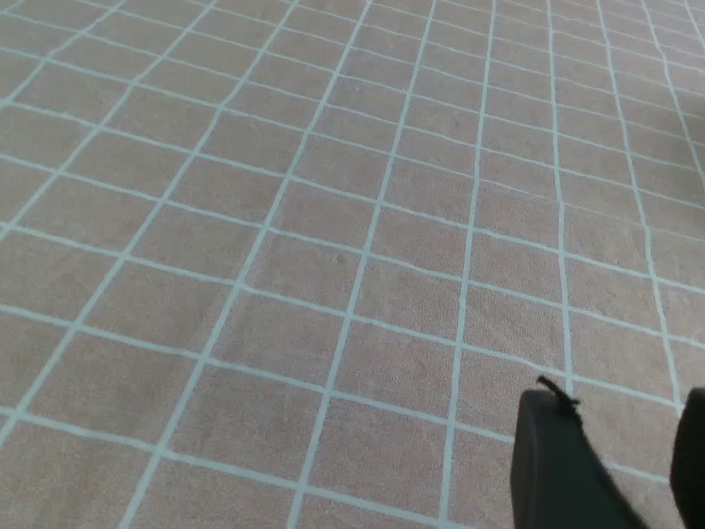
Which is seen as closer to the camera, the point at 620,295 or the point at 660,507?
the point at 660,507

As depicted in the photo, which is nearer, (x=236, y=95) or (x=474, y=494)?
(x=474, y=494)

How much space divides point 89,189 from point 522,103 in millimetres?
297

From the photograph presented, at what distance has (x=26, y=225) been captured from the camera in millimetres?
284

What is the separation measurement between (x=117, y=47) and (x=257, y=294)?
21.2 cm

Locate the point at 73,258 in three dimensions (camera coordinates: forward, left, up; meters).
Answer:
(0.277, 0.115, 0.003)

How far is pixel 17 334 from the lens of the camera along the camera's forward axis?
24.5 centimetres

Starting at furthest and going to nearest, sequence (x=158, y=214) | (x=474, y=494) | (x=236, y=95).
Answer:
(x=236, y=95), (x=158, y=214), (x=474, y=494)

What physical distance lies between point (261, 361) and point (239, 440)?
0.118 ft

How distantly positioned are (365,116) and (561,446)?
0.334 meters

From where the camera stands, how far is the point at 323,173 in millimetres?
356

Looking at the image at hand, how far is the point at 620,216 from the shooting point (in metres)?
0.387

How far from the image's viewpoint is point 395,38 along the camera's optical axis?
1.621 ft

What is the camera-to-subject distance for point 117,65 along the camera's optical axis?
38.9cm

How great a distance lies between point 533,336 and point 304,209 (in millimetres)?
127

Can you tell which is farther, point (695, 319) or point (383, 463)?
point (695, 319)

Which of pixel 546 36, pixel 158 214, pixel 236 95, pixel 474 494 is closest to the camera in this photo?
pixel 474 494

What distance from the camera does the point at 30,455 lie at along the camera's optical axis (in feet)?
0.703

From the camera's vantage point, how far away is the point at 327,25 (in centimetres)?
48.5

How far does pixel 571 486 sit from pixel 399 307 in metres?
0.211

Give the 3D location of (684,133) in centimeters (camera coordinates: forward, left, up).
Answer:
(47.9, -24.0, 9.5)

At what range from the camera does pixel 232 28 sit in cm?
45.3

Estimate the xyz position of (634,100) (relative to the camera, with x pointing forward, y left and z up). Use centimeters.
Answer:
(50.7, -21.6, 12.6)
